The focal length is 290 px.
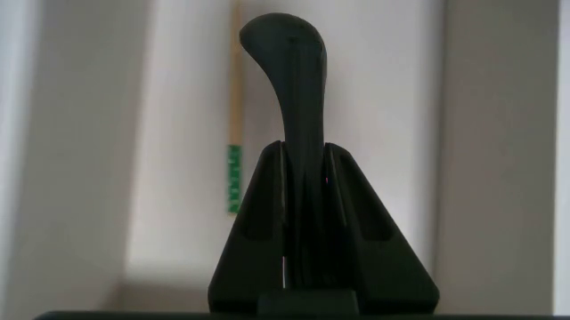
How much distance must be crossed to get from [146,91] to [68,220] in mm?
161

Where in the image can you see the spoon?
(287, 62)

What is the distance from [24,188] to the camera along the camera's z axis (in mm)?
187

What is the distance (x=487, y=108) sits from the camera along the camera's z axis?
254mm

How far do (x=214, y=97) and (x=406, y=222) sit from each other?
264mm

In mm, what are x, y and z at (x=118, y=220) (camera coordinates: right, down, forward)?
(-173, 65, 303)

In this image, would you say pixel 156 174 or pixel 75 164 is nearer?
pixel 75 164

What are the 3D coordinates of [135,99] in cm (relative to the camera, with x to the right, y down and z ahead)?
(-16.0, -6.6, 31.4)

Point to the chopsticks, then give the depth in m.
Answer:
[234, 133], 0.322 m

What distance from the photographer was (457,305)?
28.0 centimetres

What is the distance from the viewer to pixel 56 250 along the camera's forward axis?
0.217 m

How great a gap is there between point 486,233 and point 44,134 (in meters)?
0.352

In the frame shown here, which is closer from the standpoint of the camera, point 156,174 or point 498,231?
point 498,231

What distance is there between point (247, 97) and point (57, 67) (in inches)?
6.50

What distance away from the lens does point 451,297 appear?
0.955ft

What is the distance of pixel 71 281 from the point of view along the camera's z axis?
0.238 m

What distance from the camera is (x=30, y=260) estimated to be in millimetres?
195

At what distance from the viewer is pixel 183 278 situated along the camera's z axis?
33.4 cm
